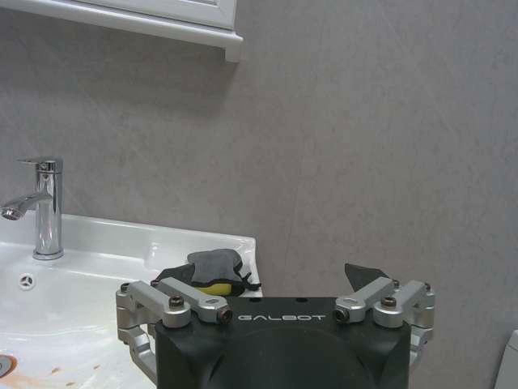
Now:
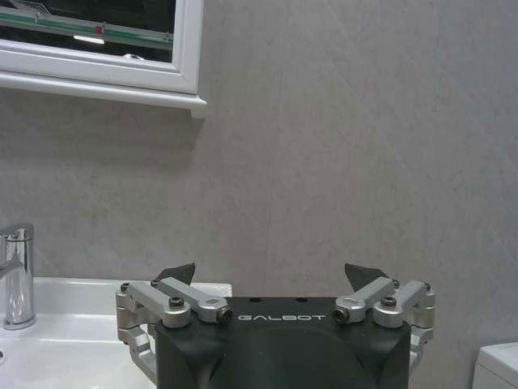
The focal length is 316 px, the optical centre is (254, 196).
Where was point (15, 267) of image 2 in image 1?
[44, 199]
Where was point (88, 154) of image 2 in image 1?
[118, 93]
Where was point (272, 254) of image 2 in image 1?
[299, 211]
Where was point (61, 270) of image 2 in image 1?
[88, 209]
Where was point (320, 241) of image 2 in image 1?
[351, 202]
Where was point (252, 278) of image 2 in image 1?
[277, 235]
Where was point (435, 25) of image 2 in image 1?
out of view
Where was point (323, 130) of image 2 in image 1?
[365, 82]
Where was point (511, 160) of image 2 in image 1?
out of view
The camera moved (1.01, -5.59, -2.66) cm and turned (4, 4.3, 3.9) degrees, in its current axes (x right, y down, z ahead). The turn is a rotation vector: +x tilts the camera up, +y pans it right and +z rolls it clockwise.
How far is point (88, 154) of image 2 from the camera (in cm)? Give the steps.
Same point in image 1: (118, 93)
Lens distortion: small
Without the rotation = (118, 93) rotated by (-4, -4.3, -3.9) degrees = (86, 124)
Disparity in y = 124 - 154 = -30 px
Pixels from centre = 124 - 196 = -72 px
Depth = (focal length * move down - pixels from centre * move ahead) / disparity = (316 * (-5.59) - (-72) * (-2.66)) / (-30) = (-1766.44 - 191.52) / (-30) = -1957.96 / (-30) = 65.3 cm
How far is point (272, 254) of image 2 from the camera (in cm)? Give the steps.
Same point in image 1: (299, 211)
Lens distortion: small
Without the rotation = (299, 211) rotated by (-4, -4.3, -3.9) degrees = (277, 231)
Disparity in y = 231 - 254 = -23 px
Pixels from centre = 231 - 196 = 35 px
Depth = (focal length * move down - pixels from centre * move ahead) / disparity = (316 * (-5.59) - 35 * (-2.66)) / (-23) = (-1766.44 - (-93.1)) / (-23) = -1673.34 / (-23) = 72.8 cm
